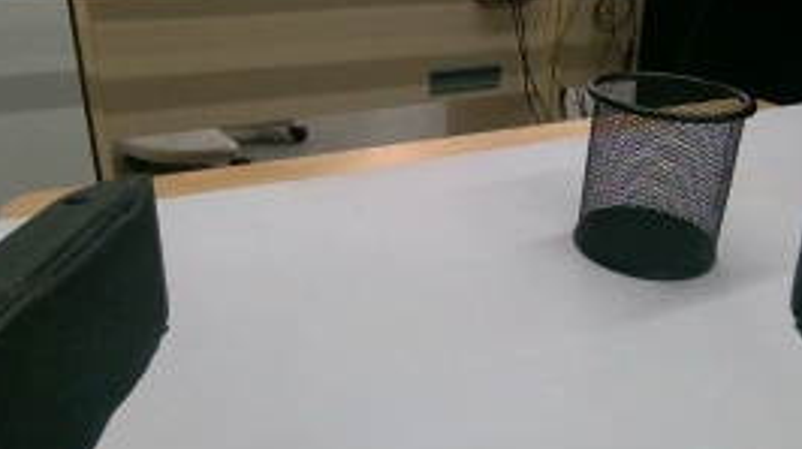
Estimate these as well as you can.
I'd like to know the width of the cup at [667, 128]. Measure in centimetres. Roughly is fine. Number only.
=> 7
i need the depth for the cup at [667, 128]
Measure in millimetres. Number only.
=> 330
